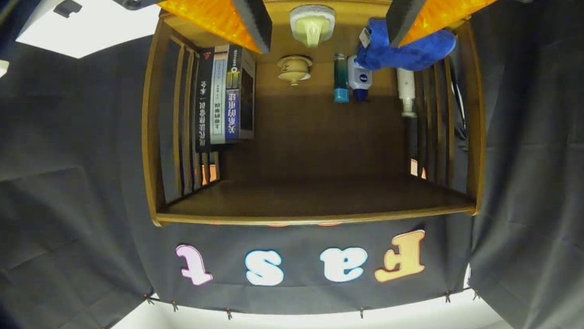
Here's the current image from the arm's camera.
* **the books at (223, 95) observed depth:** 538 millimeters
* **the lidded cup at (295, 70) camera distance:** 613 millimeters
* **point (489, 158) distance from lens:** 985 millimeters
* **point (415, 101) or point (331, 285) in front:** point (415, 101)
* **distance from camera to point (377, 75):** 690 millimeters
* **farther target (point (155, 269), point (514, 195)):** point (155, 269)
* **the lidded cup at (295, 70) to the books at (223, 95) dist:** 200 millimeters
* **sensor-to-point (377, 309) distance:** 1387 millimeters
